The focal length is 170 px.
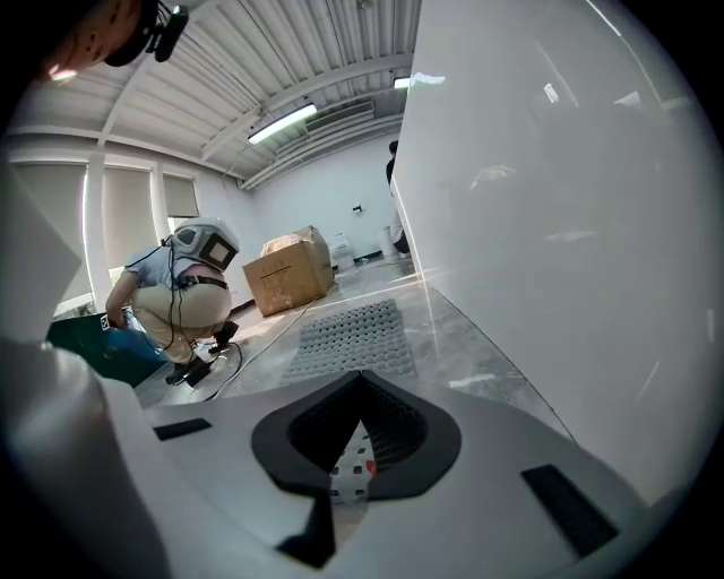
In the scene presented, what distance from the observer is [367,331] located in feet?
1.71

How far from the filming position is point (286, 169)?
316.7 cm

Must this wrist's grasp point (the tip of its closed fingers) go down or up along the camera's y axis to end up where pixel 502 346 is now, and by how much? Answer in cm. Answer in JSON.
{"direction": "down", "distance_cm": 5.7}

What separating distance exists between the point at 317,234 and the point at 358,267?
1.03m

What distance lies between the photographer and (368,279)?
4.455 ft

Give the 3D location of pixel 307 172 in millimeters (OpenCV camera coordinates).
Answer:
(-1151, -2551, 3257)

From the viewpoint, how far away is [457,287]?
43.5 cm

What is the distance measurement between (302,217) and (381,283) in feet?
10.42

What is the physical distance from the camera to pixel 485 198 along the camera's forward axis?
0.20 m

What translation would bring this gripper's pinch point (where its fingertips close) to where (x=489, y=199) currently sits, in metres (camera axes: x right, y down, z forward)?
(0.194, -0.180, 0.088)

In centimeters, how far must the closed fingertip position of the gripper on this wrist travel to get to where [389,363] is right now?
28.3

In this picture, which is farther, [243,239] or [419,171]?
[243,239]

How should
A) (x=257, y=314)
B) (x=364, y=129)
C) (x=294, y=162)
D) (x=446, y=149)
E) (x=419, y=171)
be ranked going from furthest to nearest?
1. (x=294, y=162)
2. (x=364, y=129)
3. (x=257, y=314)
4. (x=419, y=171)
5. (x=446, y=149)

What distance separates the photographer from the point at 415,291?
0.76 meters

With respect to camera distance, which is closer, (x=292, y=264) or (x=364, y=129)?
(x=292, y=264)

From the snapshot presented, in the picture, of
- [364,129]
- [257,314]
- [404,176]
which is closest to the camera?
[404,176]

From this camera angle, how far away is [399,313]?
590mm

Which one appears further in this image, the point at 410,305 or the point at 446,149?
the point at 410,305

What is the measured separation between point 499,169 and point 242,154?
4209mm

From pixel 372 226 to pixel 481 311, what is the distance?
3.37 meters

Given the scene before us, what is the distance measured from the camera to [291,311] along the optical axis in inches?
47.13

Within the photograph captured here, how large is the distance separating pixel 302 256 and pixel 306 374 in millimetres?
965

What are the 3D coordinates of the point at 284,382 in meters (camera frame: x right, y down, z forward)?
(-0.197, 0.251, 0.394)

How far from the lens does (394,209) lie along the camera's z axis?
10.746ft

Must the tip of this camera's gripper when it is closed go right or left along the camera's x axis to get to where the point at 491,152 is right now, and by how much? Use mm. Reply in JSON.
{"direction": "right", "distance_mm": 171}

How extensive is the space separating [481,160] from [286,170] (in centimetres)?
426.3

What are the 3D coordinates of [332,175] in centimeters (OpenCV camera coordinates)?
(-58.3, -239.9, 323.9)
